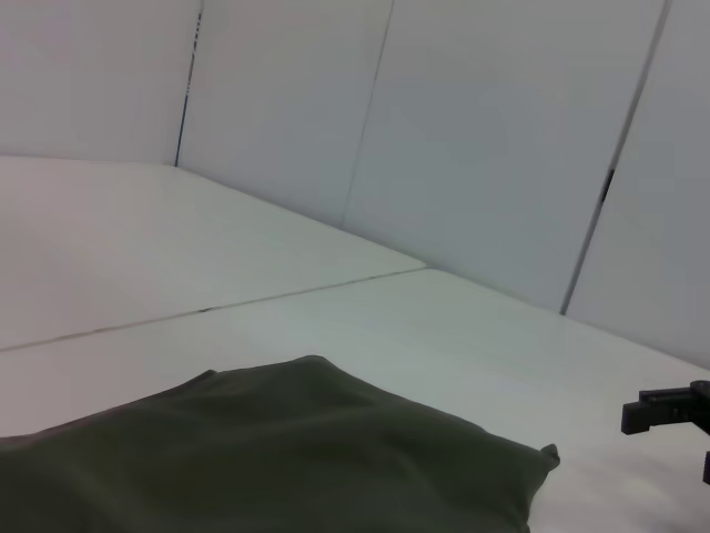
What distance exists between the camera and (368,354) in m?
0.601

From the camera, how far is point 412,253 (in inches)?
39.56

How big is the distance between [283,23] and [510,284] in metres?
0.544

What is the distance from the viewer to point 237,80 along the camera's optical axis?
1.139 meters

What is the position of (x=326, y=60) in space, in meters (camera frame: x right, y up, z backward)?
(-0.032, 0.323, -1.043)

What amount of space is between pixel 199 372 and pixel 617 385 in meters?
0.421

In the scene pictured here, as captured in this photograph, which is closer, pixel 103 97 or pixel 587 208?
pixel 587 208

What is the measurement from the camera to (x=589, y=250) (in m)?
0.866

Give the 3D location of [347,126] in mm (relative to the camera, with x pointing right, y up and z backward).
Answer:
(1, 222, -1036)

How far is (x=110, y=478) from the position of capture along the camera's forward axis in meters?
0.346

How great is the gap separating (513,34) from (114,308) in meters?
0.619

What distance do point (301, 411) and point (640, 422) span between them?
9.26 inches

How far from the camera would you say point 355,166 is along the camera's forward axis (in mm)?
1038

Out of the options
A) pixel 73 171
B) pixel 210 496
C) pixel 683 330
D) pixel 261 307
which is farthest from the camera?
pixel 73 171

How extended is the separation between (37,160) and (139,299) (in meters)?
0.537

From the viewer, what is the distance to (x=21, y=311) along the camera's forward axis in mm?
518

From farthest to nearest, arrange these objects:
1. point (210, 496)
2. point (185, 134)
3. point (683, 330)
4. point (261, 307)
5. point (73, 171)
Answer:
point (185, 134), point (73, 171), point (683, 330), point (261, 307), point (210, 496)

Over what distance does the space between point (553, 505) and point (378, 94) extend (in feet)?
2.321

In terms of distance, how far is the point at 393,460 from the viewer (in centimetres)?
42.6

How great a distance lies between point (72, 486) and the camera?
331 millimetres

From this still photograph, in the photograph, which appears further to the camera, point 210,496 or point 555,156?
point 555,156

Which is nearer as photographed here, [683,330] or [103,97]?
[683,330]

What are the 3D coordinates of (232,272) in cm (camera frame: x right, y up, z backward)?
(-12.4, -0.2, -73.0)
